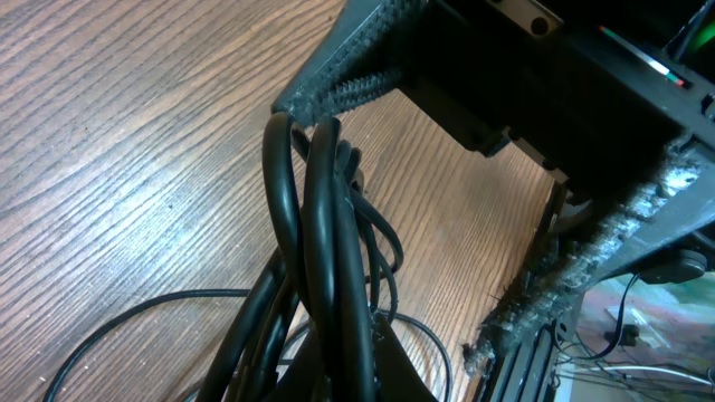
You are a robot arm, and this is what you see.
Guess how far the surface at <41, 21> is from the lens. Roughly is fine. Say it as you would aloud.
Ten inches.

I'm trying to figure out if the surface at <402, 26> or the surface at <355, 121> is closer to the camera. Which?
The surface at <402, 26>.

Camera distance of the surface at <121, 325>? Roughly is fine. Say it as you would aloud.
Nine inches.

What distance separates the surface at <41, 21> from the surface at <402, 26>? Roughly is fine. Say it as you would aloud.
Ten inches.

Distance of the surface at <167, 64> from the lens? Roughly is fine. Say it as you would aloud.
Eleven inches.

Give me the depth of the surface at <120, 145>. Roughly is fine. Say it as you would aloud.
Ten inches.

